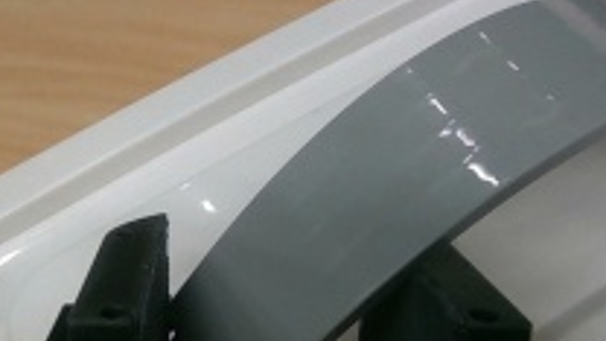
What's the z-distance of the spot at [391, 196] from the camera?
8.5 centimetres
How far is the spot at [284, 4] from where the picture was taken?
29.6 centimetres
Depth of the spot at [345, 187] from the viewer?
8.7 centimetres
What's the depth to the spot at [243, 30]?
28.6 centimetres
